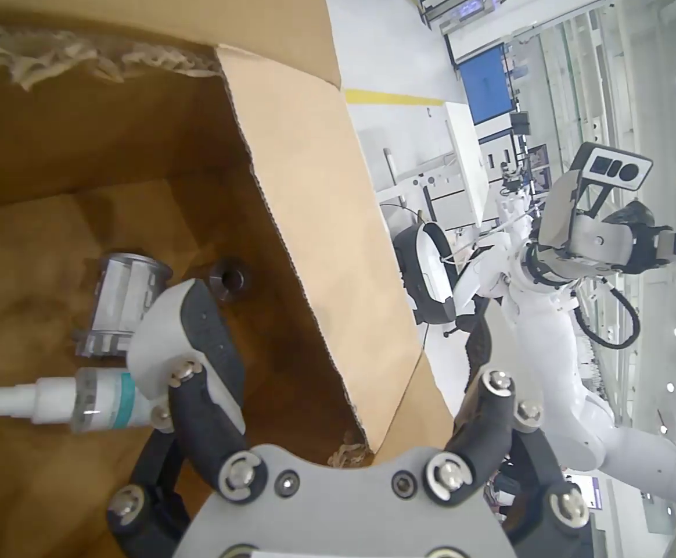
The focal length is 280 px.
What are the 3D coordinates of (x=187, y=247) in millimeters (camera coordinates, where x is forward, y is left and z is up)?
(257, 139, 29)

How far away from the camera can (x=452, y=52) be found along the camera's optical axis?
19.273ft

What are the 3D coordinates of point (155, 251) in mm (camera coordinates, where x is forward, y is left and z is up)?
(235, 154, 23)

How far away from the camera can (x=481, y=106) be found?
641.7cm

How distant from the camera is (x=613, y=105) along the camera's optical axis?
15.991ft

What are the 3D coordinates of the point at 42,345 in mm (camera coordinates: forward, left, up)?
(171, 190, -43)

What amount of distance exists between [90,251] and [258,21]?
0.189 metres

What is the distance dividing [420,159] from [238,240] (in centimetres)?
300.7

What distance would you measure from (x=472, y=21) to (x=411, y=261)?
6.747 meters

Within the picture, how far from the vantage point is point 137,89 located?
0.122 meters

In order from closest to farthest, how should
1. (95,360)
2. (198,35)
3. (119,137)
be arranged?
1. (198,35)
2. (119,137)
3. (95,360)

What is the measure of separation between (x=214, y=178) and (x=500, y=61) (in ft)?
26.756

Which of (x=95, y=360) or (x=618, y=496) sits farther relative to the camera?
(x=618, y=496)

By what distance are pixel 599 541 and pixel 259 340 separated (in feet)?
26.370

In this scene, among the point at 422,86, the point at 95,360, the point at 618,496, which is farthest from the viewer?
the point at 618,496

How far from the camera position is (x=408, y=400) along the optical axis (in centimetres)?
21.9

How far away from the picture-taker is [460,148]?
1243 mm

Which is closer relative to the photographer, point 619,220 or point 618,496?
point 619,220

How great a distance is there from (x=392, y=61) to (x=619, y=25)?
561.3cm

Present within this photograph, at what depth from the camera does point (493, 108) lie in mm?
6334

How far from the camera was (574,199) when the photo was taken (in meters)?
0.198

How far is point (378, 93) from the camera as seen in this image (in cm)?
225.7
